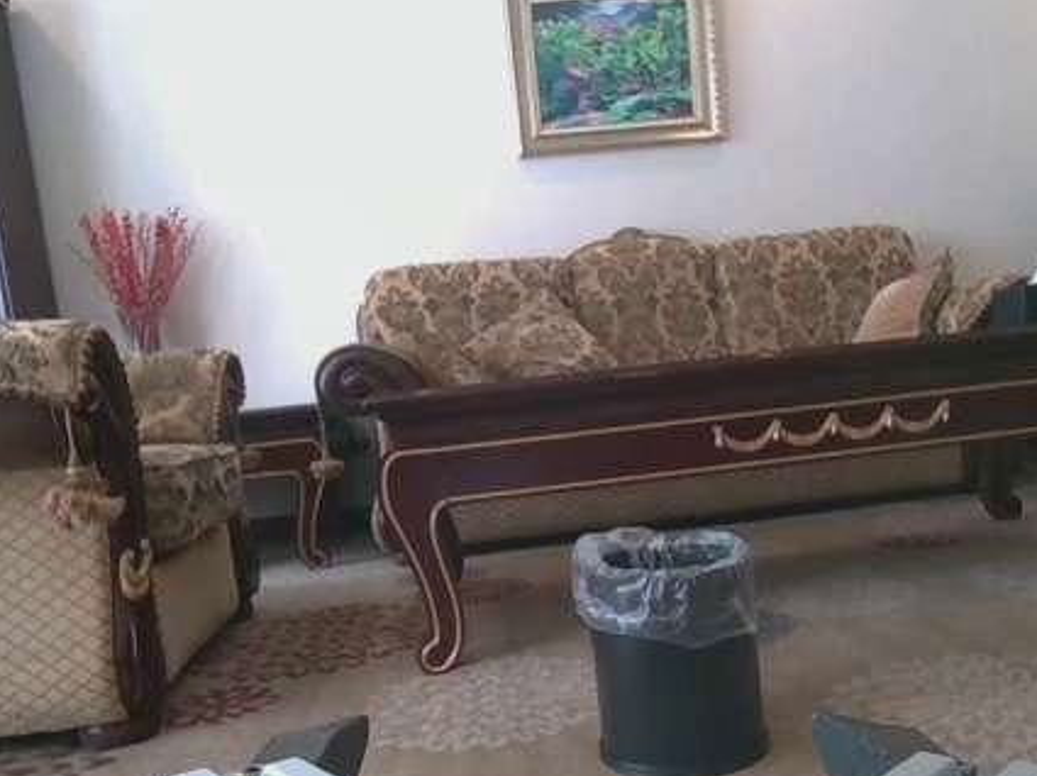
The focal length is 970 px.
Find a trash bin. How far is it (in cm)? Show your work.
Position in the image: (667, 599)
Edge pixels: (596, 659), (754, 645)
Size in the image = √((754 - 596)² + (659 - 645)²) = 159 px
Actual size ≈ 20.0 cm
Distance from the camera = focal length · actual size / size in the image = 970 · 20.0 / 159 = 122.0 cm
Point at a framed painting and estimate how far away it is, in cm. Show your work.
Position in the image: (613, 47)
Edge pixels: (516, 66), (713, 51)
Size in the image = √((713 - 516)² + (66 - 51)²) = 198 px
Actual size ≈ 76.7 cm
Distance from the camera = focal length · actual size / size in the image = 970 · 76.7 / 198 = 375.8 cm
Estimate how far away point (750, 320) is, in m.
3.522
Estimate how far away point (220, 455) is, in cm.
199.4
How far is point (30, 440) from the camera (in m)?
1.345
